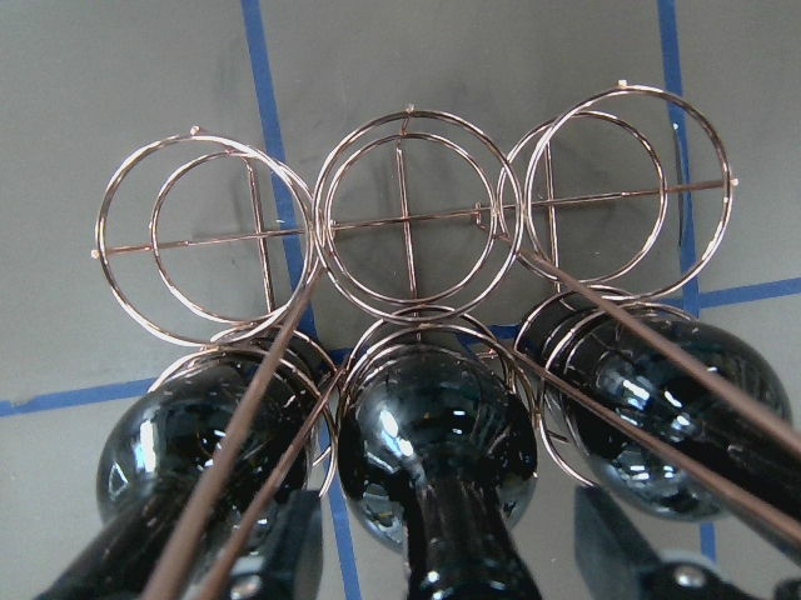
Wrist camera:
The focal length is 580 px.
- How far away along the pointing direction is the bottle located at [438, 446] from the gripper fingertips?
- 1.8 centimetres
